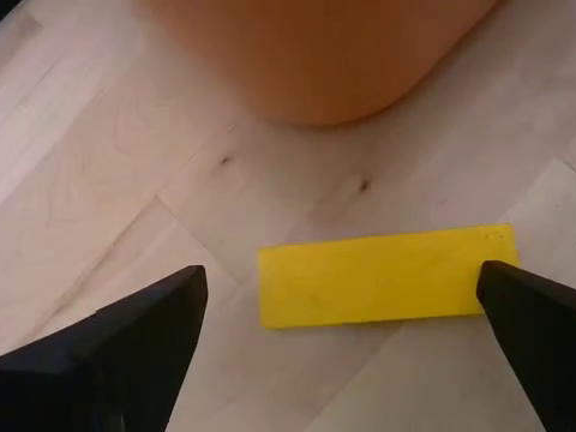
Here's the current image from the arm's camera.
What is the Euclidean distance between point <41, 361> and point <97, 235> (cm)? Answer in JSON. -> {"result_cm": 9.0}
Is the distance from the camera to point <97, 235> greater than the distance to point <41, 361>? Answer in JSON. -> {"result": true}
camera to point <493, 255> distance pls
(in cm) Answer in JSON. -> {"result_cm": 11.1}
